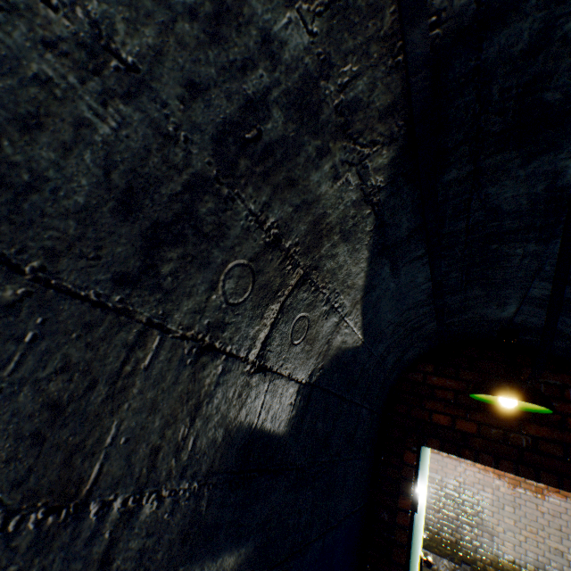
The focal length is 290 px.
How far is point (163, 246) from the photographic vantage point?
0.56 metres

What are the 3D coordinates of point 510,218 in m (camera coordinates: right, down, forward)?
(0.88, -0.26, 1.12)

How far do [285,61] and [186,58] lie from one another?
195 millimetres

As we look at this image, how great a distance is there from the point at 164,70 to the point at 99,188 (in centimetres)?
22

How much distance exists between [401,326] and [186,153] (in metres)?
1.68

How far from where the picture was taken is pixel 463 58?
65 cm

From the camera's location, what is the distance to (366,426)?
2100 millimetres

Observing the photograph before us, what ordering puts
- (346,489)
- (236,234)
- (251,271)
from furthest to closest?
(346,489) → (251,271) → (236,234)

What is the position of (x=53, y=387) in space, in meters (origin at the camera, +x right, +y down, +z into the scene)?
(-0.37, 0.16, 0.45)

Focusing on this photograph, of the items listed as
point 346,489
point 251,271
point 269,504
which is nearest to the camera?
point 251,271

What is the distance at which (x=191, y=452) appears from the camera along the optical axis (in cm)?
71

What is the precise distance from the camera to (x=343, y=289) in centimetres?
118

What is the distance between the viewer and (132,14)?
0.41 m

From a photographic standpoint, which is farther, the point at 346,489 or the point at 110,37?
the point at 346,489

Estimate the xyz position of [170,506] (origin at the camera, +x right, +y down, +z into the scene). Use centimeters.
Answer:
(-27, 51, 66)

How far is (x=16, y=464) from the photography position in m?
0.42

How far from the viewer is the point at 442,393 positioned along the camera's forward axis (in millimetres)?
2379

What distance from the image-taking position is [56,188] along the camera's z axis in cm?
41

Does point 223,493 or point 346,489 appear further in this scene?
point 346,489

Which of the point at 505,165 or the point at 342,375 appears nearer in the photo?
the point at 505,165

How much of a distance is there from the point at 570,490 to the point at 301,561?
1830 millimetres

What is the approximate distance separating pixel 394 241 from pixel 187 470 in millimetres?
1026

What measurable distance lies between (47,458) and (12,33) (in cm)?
59
